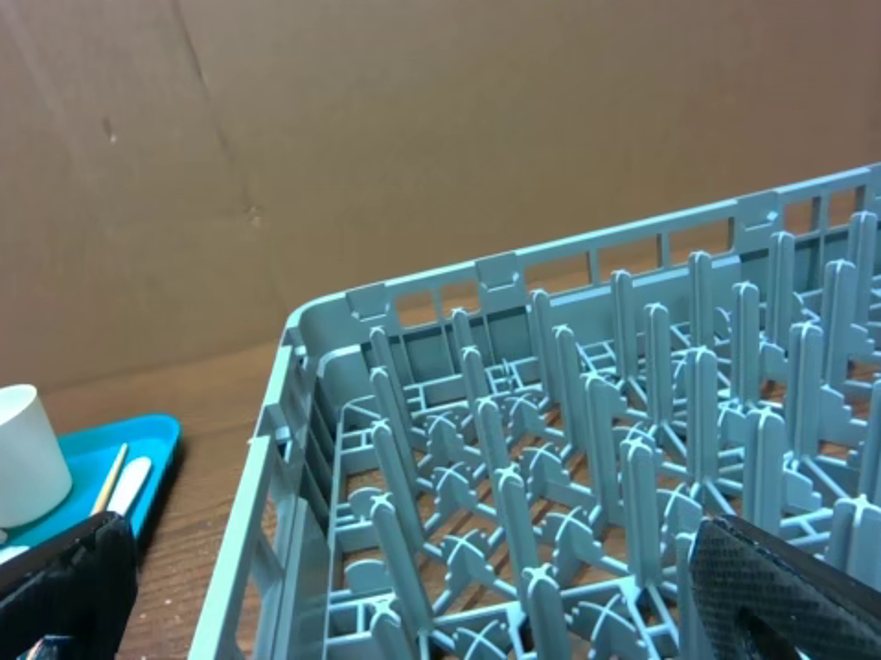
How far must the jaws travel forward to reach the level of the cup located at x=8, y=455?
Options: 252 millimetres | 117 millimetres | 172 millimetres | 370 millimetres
252 millimetres
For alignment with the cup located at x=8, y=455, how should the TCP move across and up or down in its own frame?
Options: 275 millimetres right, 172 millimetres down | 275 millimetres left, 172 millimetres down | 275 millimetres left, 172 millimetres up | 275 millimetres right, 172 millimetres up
275 millimetres left, 172 millimetres down
